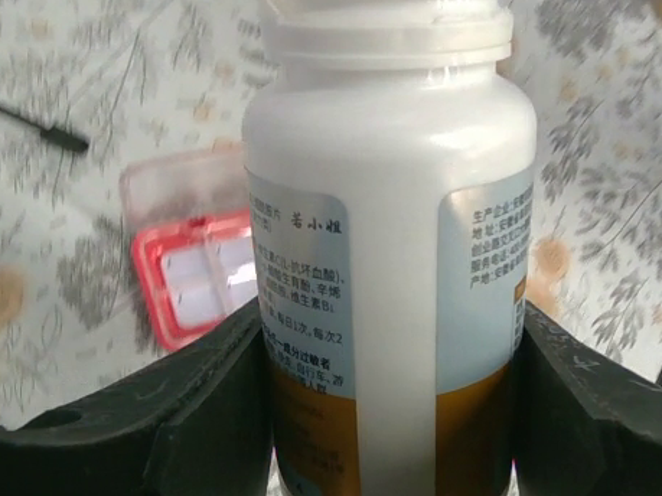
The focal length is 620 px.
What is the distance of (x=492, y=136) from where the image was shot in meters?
0.09

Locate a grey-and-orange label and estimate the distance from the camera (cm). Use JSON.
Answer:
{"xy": [310, 323], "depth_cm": 9.8}

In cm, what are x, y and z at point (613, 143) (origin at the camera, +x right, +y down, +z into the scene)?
(22.2, -8.2, 46.3)

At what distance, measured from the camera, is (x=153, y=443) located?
7.2cm

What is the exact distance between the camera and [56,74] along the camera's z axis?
355 millimetres

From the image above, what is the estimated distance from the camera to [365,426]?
10.1 centimetres

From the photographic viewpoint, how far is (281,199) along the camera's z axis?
92 millimetres

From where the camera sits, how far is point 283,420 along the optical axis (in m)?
0.11

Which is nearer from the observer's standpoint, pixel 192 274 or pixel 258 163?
pixel 258 163

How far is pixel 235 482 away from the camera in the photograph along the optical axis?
105 mm

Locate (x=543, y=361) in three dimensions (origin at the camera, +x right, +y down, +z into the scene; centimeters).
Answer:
(3.6, 1.9, 10.1)

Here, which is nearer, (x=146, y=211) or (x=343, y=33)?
(x=343, y=33)

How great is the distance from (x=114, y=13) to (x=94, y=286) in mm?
162

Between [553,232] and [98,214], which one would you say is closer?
[98,214]

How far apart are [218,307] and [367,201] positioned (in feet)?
0.88

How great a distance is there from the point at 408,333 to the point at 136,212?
0.28 metres

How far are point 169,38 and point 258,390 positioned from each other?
31.4 cm

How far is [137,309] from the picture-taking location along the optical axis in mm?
336
